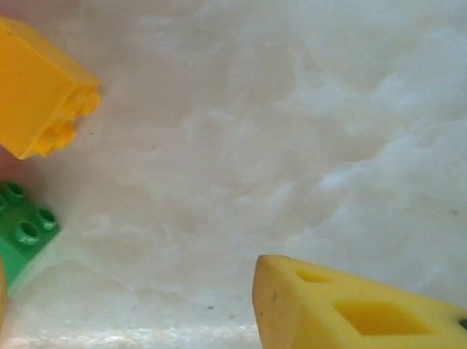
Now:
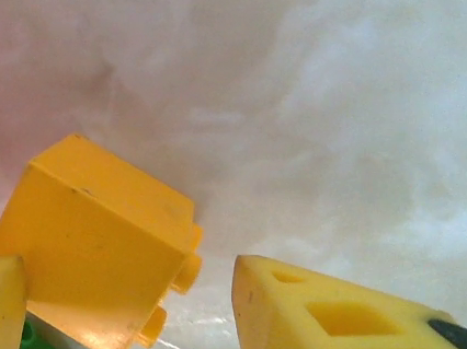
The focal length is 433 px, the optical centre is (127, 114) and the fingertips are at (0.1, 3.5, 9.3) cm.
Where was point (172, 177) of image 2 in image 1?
[126, 67]
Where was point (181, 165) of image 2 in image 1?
[132, 58]
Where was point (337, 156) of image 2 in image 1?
[241, 45]
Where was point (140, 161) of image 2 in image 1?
[103, 56]
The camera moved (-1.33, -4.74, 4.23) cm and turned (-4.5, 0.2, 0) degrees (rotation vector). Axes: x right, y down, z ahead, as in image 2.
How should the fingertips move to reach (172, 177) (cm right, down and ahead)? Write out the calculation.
Match in image 1: (126, 67)
Lens distortion: small
With the camera's turn undone = (126, 67) rotated by (4.5, -0.2, 0) degrees = (124, 32)
Shift in y = 32 − 177 = -145 px
Pixels from centre = 32 − 114 = -82 px
Depth = (focal length × move down − pixels from centre × move ahead) ÷ shift = (433 × (-4.74) − (-82) × 4.23) ÷ (-145) = (-2052.42 − (-346.86)) ÷ (-145) = -1705.56 ÷ (-145) = 11.8 cm
Right of the camera = (x − centre x) × depth ÷ focal length = (172 − 127) × 11.8 ÷ 433 = 1.2 cm
Down from the camera = (y − centre y) × depth ÷ focal length = (177 − 114) × 11.8 ÷ 433 = 1.7 cm
Offset = (right, down, depth) − fingertips = (1.2, 1.7, 11.8) − (0.1, 3.5, 9.3) = (1.1, -1.8, 2.5) cm
Between the fingers? no
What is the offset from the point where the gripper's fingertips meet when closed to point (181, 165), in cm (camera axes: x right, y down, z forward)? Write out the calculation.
Match in image 1: (132, 58)
Lens distortion: small
With the camera's turn undone = (132, 58) rotated by (4.5, -0.2, 0) degrees = (131, 23)
Shift in y = 23 − 165 = -142 px
Pixels from centre = 23 − 114 = -91 px
Depth = (focal length × move down − pixels from centre × move ahead) ÷ shift = (433 × (-4.74) − (-91) × 4.23) ÷ (-142) = (-2052.42 − (-384.93)) ÷ (-142) = -1667.49 ÷ (-142) = 11.7 cm
Right of the camera = (x − centre x) × depth ÷ focal length = (181 − 127) × 11.7 ÷ 433 = 1.5 cm
Down from the camera = (y − centre y) × depth ÷ focal length = (165 − 114) × 11.7 ÷ 433 = 1.4 cm
Offset = (right, down, depth) − fingertips = (1.5, 1.4, 11.7) − (0.1, 3.5, 9.3) = (1.4, -2.1, 2.4) cm
Between the fingers? no
